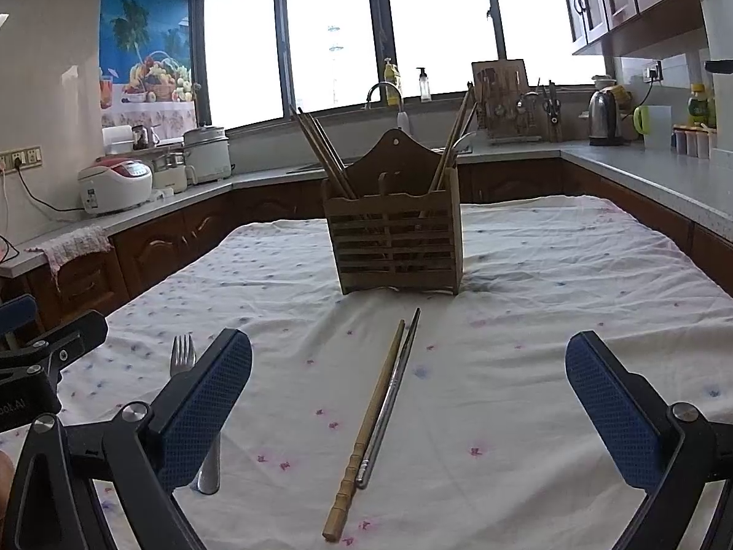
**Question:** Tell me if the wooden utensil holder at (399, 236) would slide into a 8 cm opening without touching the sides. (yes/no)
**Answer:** No

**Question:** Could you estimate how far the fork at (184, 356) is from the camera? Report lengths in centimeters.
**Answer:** 30.5 cm

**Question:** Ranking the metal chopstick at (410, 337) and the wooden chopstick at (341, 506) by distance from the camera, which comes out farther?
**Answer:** The metal chopstick

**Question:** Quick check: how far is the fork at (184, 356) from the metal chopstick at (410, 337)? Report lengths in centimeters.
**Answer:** 22.1 cm

